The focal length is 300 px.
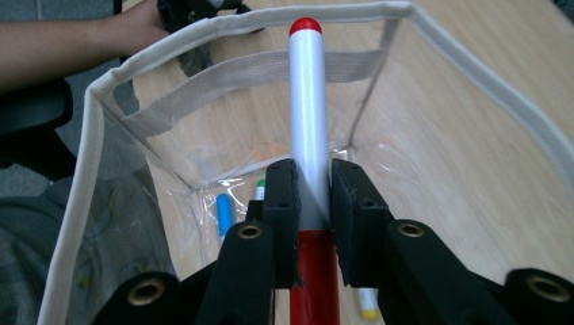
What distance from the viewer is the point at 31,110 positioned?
389 mm

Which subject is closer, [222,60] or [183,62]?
[183,62]

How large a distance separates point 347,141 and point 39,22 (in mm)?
419

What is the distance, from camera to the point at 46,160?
1.495 ft

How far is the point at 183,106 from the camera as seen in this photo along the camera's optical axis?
0.675 ft

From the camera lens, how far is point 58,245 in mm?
126

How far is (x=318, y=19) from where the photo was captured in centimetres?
17.3

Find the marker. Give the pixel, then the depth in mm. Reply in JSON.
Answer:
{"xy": [309, 102], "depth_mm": 125}

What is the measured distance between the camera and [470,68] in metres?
0.155

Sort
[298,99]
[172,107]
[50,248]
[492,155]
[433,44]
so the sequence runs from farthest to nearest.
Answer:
[492,155]
[50,248]
[172,107]
[433,44]
[298,99]

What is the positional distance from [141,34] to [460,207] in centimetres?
43.7

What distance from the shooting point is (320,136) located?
122 millimetres

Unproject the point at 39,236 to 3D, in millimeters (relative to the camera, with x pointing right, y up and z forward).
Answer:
(-269, -81, 319)

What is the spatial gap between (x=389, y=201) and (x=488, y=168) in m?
0.125

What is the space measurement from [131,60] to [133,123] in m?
0.045

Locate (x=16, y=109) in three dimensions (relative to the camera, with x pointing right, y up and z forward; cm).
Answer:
(-35.9, 7.1, 39.0)

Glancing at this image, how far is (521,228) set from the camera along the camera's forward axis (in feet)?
1.041

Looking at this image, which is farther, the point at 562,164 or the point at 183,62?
the point at 183,62
